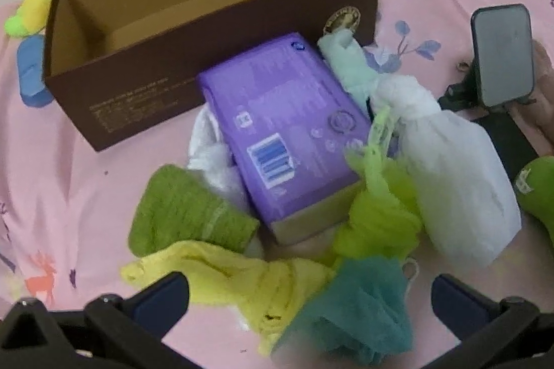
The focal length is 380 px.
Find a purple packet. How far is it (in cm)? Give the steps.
Position in the image: (287, 133)
Opposite edges: (236, 163), (358, 105)
Size in the image = sqrt((358 - 236)^2 + (163 - 105)^2) = 135 px
Physical size ≈ 9.7 cm
Depth = focal length * physical size / size in the image = 380 * 9.7 / 135 = 27.3 cm
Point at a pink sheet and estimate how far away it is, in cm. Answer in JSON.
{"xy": [26, 203], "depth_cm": 32.7}
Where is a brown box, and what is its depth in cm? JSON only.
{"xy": [212, 17], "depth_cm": 25.9}
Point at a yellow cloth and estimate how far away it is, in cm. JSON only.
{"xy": [232, 271], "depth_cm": 20.4}
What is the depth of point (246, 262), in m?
0.208
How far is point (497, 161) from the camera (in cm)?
23.0
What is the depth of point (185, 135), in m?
0.333
